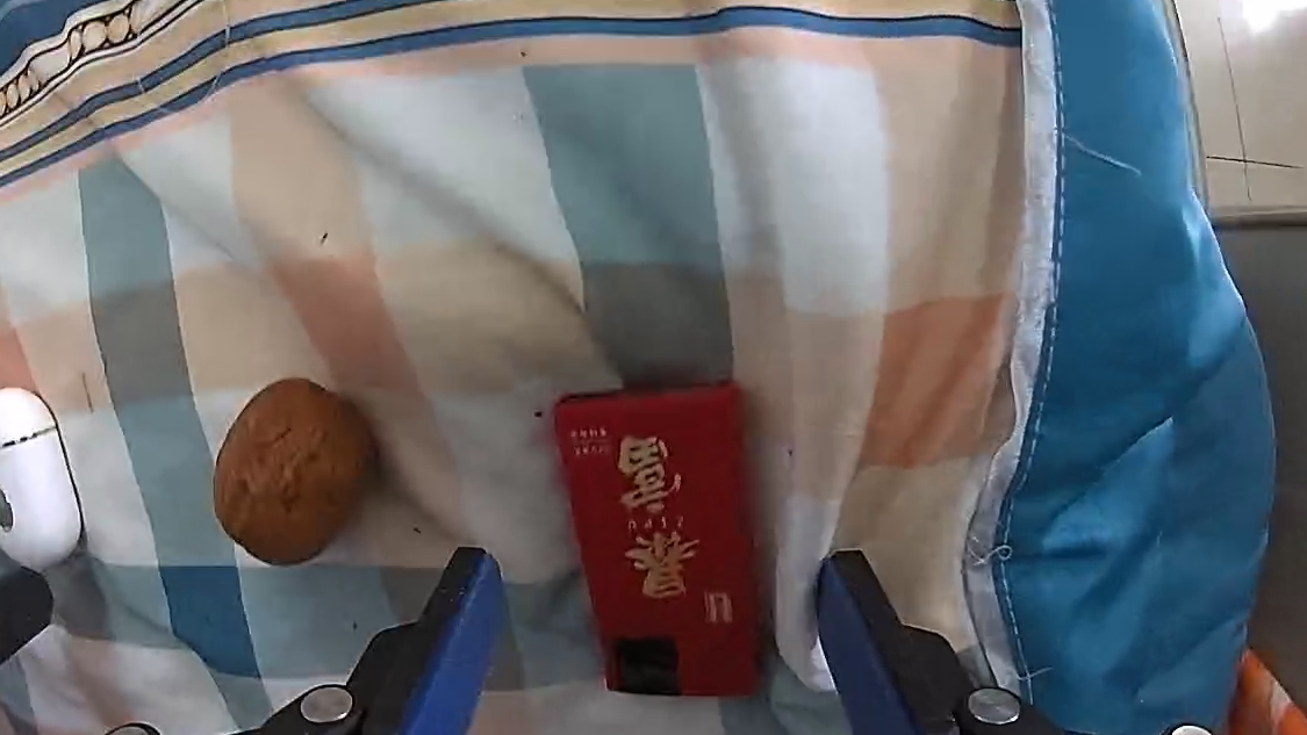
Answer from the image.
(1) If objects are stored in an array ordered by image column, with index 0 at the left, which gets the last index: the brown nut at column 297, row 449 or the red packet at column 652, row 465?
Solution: the red packet
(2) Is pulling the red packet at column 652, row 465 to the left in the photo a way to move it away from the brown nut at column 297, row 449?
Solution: no
